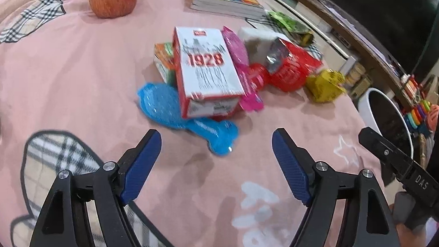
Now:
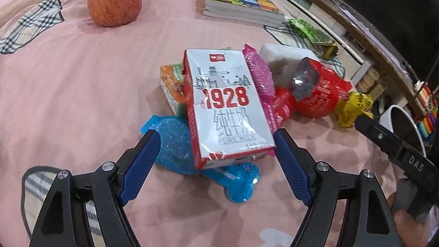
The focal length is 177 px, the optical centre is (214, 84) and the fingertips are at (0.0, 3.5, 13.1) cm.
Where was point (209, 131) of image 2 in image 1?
[192, 80]
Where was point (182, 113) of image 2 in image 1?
[172, 80]
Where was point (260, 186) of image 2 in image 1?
[240, 143]
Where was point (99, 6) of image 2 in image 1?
out of view
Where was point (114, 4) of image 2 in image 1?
out of view
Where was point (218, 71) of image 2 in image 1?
[200, 42]
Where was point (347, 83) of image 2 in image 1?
[317, 60]
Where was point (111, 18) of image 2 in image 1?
[111, 10]
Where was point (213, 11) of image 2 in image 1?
[200, 5]
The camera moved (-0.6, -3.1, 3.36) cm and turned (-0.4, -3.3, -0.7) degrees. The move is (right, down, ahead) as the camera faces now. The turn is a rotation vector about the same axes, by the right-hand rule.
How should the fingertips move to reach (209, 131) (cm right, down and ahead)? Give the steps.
Same point in image 1: (192, 80)
Lens distortion: small
Corrected for the turn = (192, 80) rotated by (0.4, 3.3, 0.7) degrees = (202, 79)
Parallax in y = 79 - 131 = -52 px
Pixels from centre = 79 - 84 = -5 px
Depth = (focal length * move down - pixels from centre * move ahead) / parallax = (177 * (-3.1) - (-5) * 3.36) / (-52) = (-548.7 - (-16.8)) / (-52) = -531.9 / (-52) = 10.2 cm
Right of the camera = (x - centre x) * depth / focal length = (209 - 214) * 10.2 / 177 = -0.3 cm
Down from the camera = (y - centre y) * depth / focal length = (131 - 84) * 10.2 / 177 = 2.7 cm
From the fingertips = (right, down, depth) - fingertips = (-0.3, 2.7, 10.2) - (0.0, 3.5, 13.1) = (-0.3, -0.8, -2.9) cm
Between the fingers? maybe
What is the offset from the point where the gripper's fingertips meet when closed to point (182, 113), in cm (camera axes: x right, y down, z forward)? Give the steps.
Same point in image 1: (172, 80)
Lens distortion: small
Corrected for the turn = (172, 80) rotated by (0.4, 3.3, 0.7) degrees = (183, 78)
Parallax in y = 78 - 113 = -35 px
Pixels from centre = 78 - 84 = -6 px
Depth = (focal length * move down - pixels from centre * move ahead) / parallax = (177 * (-3.1) - (-6) * 3.36) / (-35) = (-548.7 - (-20.16)) / (-35) = -528.54 / (-35) = 15.1 cm
Right of the camera = (x - centre x) * depth / focal length = (182 - 214) * 15.1 / 177 = -2.7 cm
Down from the camera = (y - centre y) * depth / focal length = (113 - 84) * 15.1 / 177 = 2.5 cm
From the fingertips = (right, down, depth) - fingertips = (-2.7, 2.5, 15.1) - (0.0, 3.5, 13.1) = (-2.7, -1.0, 2.0) cm
Between the fingers? no
